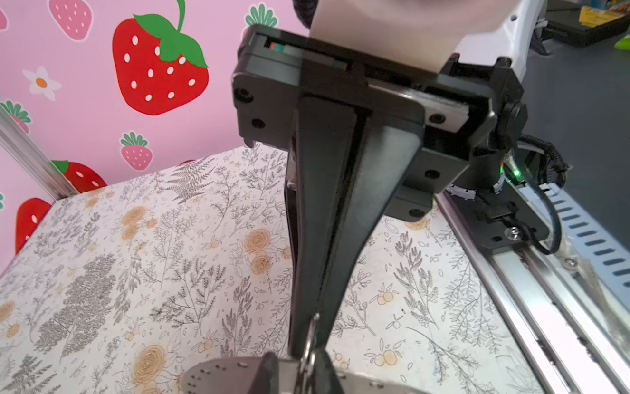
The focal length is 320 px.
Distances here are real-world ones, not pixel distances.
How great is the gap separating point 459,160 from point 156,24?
0.583 m

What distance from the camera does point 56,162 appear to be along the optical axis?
0.676 metres

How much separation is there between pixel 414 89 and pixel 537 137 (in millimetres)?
430

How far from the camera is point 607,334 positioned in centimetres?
28.2

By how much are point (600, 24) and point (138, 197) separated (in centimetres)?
86.7

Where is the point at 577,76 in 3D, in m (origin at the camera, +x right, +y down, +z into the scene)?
(0.415, -0.180, 0.524)

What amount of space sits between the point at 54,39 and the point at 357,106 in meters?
0.665

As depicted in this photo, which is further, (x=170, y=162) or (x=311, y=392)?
(x=170, y=162)

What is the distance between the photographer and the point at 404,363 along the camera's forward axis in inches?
11.84

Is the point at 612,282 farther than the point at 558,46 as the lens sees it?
No

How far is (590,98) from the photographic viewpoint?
48.3 cm

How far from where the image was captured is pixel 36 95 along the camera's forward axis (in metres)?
0.580

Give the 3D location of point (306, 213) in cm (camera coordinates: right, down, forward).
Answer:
(-0.3, 0.5, 10.6)

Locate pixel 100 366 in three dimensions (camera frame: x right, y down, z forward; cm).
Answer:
(-25.2, 18.4, 36.5)

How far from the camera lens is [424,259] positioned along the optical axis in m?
0.369

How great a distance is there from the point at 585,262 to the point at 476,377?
6.04 inches

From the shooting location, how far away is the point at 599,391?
0.261m

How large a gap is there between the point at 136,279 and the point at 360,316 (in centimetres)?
32.1

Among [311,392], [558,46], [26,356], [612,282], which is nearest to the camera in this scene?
[311,392]

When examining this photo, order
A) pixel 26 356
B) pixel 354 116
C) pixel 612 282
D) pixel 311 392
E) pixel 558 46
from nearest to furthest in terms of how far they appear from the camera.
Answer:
1. pixel 311 392
2. pixel 354 116
3. pixel 612 282
4. pixel 26 356
5. pixel 558 46

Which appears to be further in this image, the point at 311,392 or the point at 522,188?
the point at 522,188

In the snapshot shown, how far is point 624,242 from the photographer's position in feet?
1.086

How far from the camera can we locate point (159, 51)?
55.9cm
